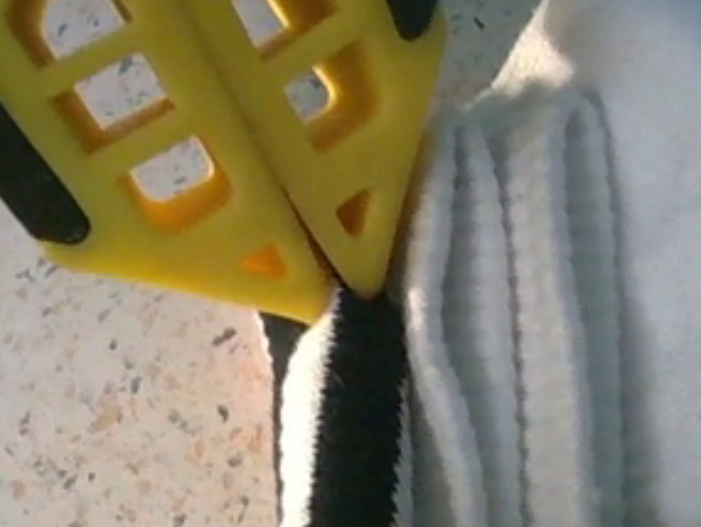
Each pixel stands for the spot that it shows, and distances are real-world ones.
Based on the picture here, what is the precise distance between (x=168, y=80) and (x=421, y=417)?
0.151 ft

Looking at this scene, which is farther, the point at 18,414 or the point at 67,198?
the point at 18,414

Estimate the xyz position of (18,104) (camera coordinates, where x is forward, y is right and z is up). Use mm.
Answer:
(91, -32, 15)

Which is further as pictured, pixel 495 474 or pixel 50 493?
pixel 50 493

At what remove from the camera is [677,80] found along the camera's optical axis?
11.9 cm

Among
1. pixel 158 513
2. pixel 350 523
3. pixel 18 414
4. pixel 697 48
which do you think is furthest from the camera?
pixel 18 414

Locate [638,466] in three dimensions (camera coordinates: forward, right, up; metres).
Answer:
(0.110, 0.033, -0.023)

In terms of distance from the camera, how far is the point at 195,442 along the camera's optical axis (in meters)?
0.15

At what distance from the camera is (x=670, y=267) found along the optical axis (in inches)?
4.48

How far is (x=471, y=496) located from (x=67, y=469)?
8.1 centimetres

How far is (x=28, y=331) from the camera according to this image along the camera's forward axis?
17.7 cm

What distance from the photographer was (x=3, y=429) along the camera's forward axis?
16.9 centimetres

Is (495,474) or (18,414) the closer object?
(495,474)

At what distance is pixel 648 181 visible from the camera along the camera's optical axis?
4.64 inches

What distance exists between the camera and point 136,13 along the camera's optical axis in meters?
0.09

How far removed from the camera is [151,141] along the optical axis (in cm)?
9.9

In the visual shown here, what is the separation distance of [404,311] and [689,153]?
0.04 meters

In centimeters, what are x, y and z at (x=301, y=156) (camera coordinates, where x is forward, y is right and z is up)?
(10.7, -0.5, 1.2)

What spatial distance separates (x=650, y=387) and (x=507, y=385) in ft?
0.05

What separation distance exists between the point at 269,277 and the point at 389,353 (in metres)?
0.02

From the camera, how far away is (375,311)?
115mm

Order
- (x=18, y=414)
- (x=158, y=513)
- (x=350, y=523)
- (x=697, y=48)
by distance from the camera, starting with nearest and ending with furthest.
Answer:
(x=350, y=523), (x=697, y=48), (x=158, y=513), (x=18, y=414)
